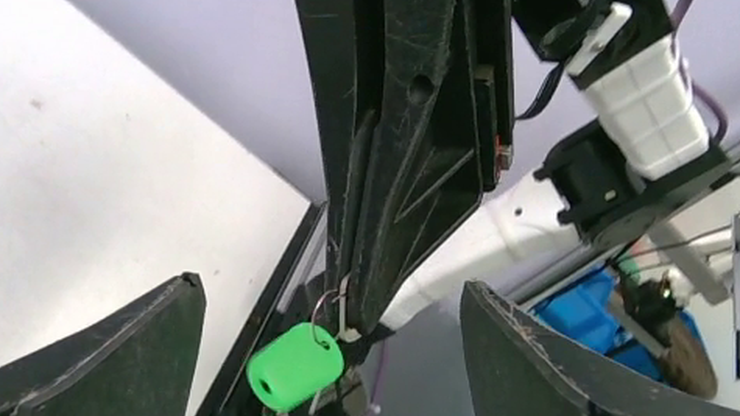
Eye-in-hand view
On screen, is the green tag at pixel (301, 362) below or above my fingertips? below
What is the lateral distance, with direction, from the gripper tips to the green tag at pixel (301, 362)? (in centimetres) left: 1.0
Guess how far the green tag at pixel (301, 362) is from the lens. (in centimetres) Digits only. 19.8
